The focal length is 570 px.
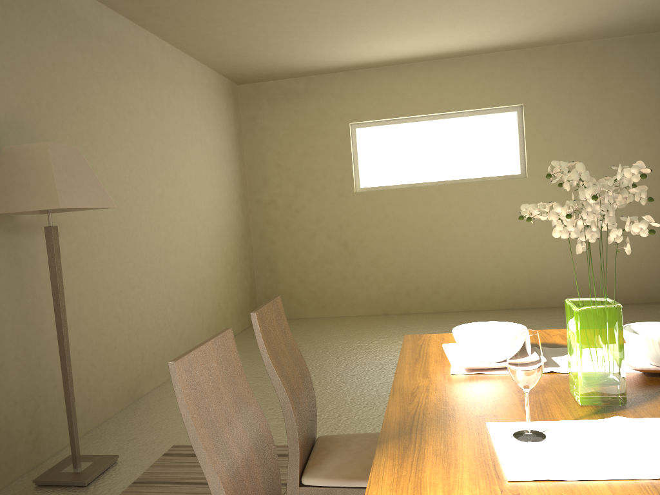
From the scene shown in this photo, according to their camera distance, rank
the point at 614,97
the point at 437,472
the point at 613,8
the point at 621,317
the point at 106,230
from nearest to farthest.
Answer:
the point at 437,472 < the point at 621,317 < the point at 106,230 < the point at 613,8 < the point at 614,97

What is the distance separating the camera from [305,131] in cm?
706

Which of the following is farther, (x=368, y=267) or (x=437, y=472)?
(x=368, y=267)

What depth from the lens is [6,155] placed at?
115 inches

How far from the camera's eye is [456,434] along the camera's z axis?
4.27ft

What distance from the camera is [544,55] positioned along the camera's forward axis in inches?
255

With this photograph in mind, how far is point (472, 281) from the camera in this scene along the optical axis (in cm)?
682

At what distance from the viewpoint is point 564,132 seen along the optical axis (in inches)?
256

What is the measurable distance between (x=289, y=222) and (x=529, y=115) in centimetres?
311

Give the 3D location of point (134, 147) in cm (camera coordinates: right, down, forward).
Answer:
(-157, -80, 458)

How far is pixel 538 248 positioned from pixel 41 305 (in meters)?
5.28

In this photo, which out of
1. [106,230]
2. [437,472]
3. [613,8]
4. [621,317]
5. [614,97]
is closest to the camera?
[437,472]

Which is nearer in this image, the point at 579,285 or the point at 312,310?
the point at 579,285

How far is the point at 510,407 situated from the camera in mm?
1442

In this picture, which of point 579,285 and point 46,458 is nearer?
point 46,458

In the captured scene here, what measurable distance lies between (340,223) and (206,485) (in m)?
4.52

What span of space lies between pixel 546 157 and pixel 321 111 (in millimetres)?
2709

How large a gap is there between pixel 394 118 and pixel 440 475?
6.14 meters

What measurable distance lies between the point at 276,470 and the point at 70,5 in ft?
11.8

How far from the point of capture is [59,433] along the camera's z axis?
348 centimetres

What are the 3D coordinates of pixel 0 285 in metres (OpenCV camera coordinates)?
(-1.78, 0.20, 3.09)

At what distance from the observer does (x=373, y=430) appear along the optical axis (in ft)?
11.2

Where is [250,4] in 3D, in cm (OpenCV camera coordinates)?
(-63, -192, 451)
